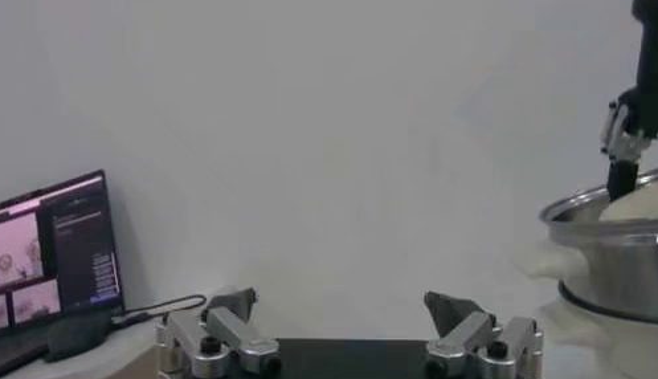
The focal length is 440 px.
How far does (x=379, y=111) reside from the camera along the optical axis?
0.706m

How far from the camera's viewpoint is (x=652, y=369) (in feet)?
1.061

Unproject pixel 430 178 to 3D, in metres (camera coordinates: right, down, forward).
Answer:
(0.161, -0.018, 0.692)

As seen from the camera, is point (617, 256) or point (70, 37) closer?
point (617, 256)

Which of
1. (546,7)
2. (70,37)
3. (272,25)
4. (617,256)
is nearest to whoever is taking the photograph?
(617,256)

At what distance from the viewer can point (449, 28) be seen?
2.242 ft

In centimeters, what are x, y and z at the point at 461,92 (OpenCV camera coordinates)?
(20.6, -15.2, 68.1)

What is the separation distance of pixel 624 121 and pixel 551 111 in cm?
30.2

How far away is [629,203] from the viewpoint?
1.220 feet

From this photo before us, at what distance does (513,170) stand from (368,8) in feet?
1.129

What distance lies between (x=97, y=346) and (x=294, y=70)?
49.5 centimetres

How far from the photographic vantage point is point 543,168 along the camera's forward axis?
661mm

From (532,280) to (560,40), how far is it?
36.4 centimetres

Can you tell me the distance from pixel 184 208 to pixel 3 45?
1.645ft

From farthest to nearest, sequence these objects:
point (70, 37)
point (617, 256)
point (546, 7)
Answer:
point (70, 37) → point (546, 7) → point (617, 256)

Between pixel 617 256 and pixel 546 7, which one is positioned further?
pixel 546 7

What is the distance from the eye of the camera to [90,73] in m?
0.806

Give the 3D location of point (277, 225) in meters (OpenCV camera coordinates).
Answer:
(-0.088, 0.062, 0.740)

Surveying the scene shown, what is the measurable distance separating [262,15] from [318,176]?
29.2 centimetres

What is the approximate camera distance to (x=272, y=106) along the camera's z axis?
2.426ft

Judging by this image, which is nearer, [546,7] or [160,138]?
[546,7]

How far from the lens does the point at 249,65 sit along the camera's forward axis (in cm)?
74.7

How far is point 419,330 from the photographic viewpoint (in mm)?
698
